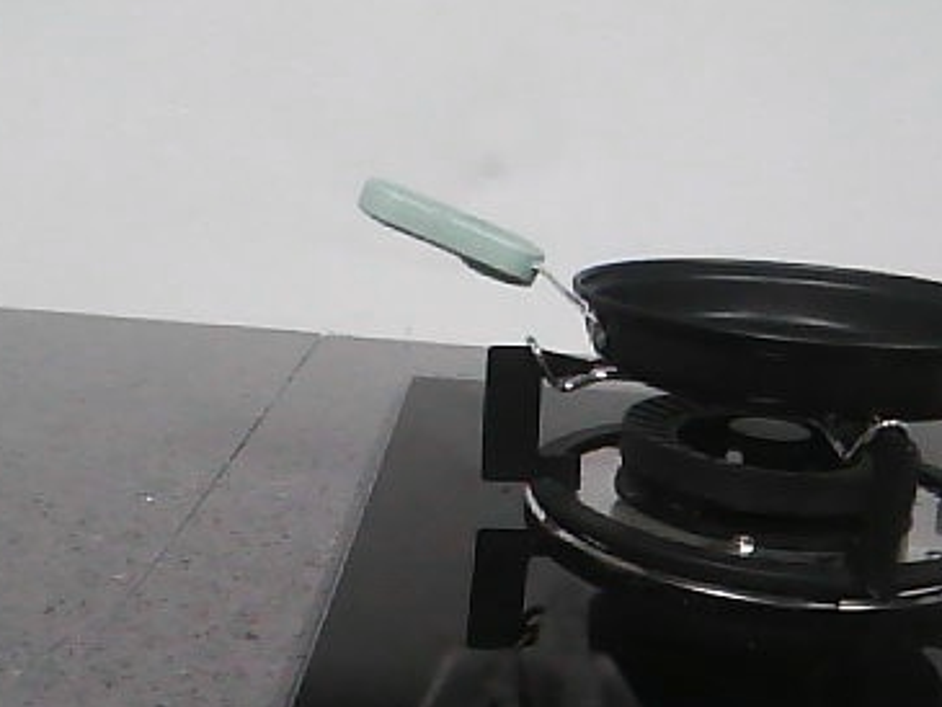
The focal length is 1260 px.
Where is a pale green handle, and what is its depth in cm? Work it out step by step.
Position in the image: (450, 230)
Edges: (362, 193), (544, 274)
Apparent size = sqrt((544 - 362)^2 + (274 - 193)^2) = 199 px
Actual size ≈ 6.2 cm
Distance from the camera = focal length * actual size / apparent size = 1260 * 6.2 / 199 = 39.3 cm
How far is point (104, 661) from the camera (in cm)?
34.6
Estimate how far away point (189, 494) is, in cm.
47.5
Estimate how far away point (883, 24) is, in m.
0.689
